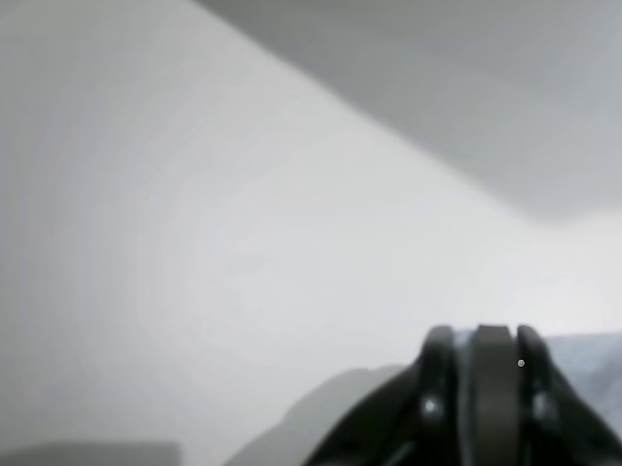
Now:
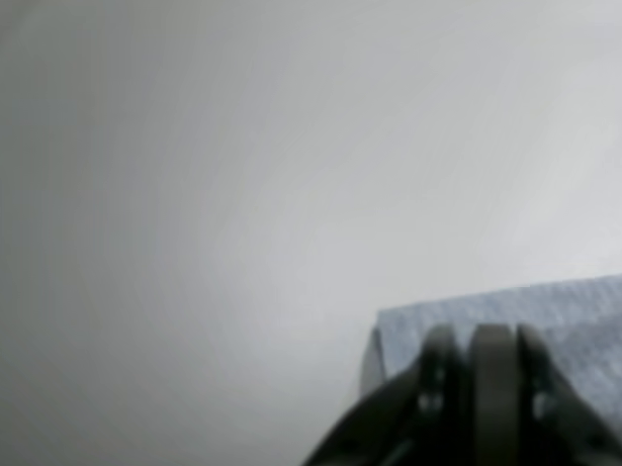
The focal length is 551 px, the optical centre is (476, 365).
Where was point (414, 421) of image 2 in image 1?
on the gripper
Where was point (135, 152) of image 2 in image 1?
out of view
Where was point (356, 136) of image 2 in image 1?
out of view
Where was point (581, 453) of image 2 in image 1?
on the gripper
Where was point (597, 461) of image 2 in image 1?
on the gripper
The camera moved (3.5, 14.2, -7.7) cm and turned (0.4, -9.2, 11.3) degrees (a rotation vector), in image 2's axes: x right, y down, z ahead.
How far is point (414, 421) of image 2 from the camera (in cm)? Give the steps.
Same point in image 1: it moves with the camera, so can't triangulate
Depth by eye: about 9.1 cm
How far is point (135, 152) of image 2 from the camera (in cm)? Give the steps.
Same point in image 1: out of view, so can't triangulate
Depth by eye: about 24.4 cm
